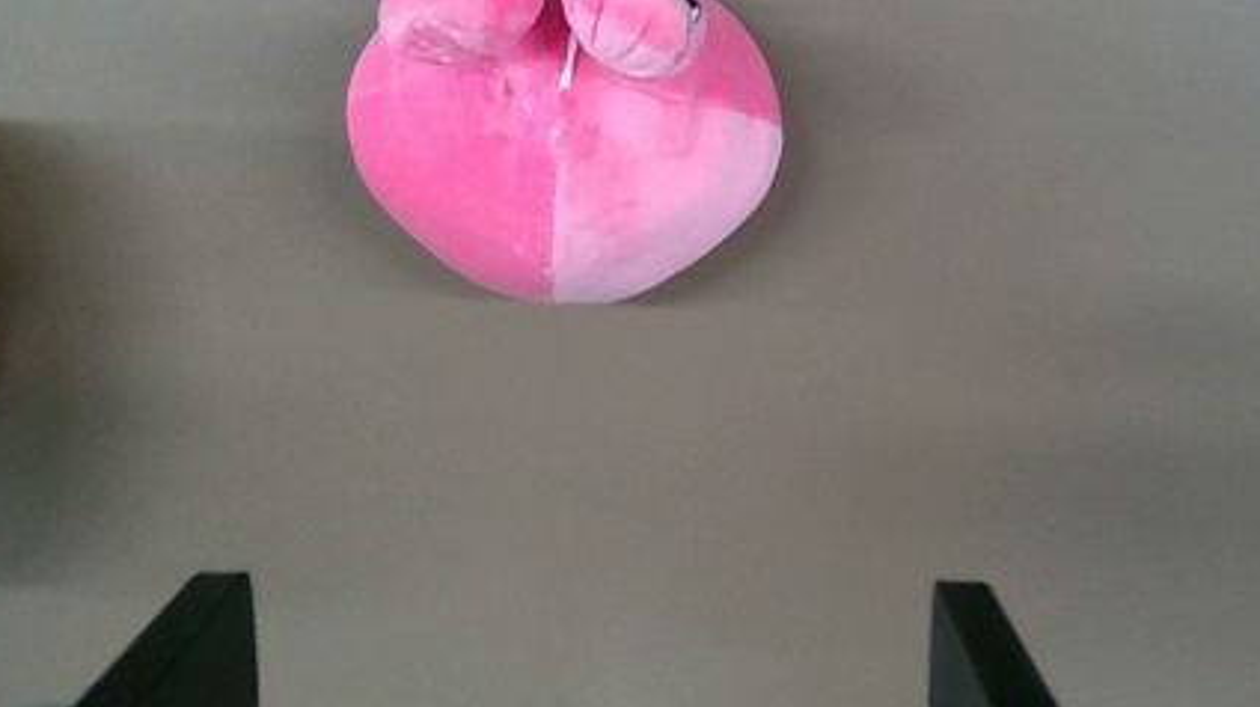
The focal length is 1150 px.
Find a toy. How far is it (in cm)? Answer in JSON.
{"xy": [560, 111], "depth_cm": 43.5}
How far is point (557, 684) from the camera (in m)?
0.62
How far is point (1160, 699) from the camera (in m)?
0.61
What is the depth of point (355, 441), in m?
0.61
